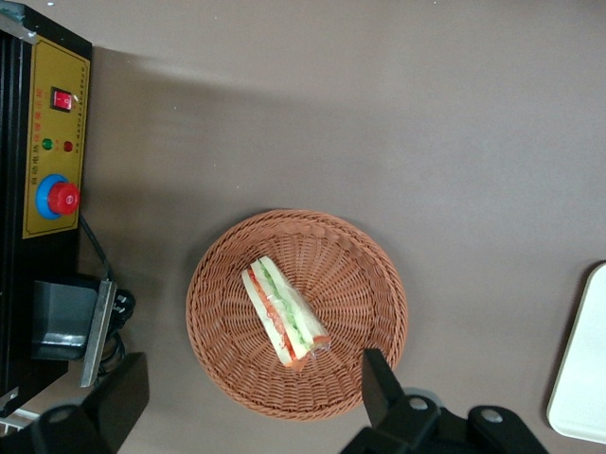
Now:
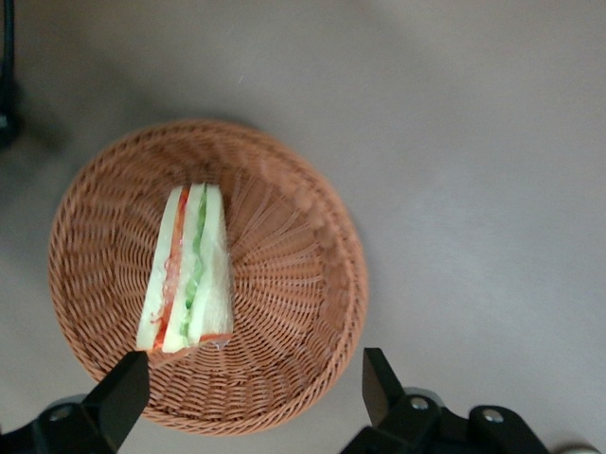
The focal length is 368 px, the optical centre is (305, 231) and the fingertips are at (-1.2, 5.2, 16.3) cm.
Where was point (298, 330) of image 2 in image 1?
[363, 329]
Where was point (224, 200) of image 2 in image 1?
[274, 261]
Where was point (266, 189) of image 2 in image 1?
[293, 239]
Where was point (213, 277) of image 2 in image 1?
[297, 305]
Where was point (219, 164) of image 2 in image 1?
[257, 243]
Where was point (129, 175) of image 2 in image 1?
[212, 283]
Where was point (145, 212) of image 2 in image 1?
[232, 298]
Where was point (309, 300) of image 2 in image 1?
[364, 306]
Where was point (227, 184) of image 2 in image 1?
[270, 251]
